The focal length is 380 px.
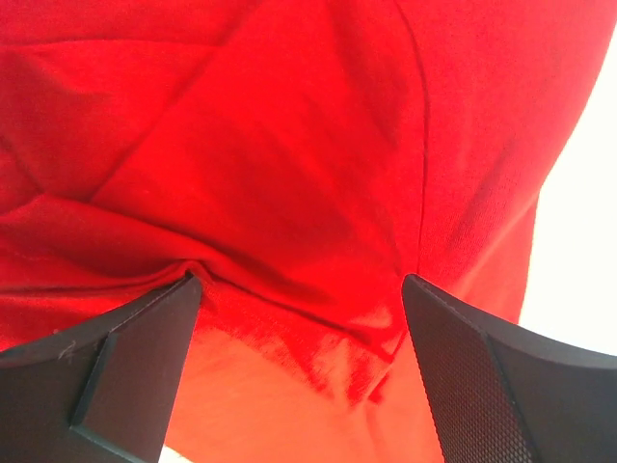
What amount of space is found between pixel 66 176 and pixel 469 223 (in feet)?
0.466

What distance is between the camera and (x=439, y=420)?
107 mm

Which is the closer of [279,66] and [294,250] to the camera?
[279,66]

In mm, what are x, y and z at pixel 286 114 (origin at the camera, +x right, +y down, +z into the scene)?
(-5, -39, 121)

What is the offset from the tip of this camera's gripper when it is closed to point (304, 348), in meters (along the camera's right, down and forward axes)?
(0.003, 0.029, 0.007)

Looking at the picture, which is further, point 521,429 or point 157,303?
point 157,303

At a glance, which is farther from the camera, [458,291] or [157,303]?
[458,291]

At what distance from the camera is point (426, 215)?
0.472ft

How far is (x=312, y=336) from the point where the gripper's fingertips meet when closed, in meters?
0.025

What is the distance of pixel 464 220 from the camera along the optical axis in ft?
0.482

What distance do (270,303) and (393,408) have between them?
10.3cm

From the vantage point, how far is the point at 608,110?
144mm

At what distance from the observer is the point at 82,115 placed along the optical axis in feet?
0.355

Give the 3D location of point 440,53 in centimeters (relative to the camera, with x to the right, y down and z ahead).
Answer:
(4.4, -5.7, 11.9)

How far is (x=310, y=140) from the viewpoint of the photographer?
126 mm

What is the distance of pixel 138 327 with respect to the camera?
0.313 ft

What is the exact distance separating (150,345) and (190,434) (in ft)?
0.296

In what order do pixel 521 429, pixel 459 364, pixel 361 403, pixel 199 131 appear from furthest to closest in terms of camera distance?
1. pixel 361 403
2. pixel 199 131
3. pixel 459 364
4. pixel 521 429

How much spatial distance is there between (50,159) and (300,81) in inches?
3.08

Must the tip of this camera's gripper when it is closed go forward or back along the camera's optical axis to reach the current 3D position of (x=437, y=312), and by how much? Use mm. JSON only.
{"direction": "back", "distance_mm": 40}

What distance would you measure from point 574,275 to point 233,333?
0.186m

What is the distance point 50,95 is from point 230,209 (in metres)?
0.060

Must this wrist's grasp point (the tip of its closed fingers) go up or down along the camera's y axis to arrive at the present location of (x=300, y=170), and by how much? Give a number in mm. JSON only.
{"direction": "up", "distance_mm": 40}

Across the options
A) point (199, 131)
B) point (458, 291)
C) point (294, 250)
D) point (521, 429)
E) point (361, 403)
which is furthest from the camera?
point (361, 403)

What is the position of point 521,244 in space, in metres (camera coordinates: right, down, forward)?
(0.101, 0.004, 0.172)

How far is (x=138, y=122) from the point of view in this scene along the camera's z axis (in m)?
0.112

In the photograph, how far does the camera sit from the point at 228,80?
11.2 cm
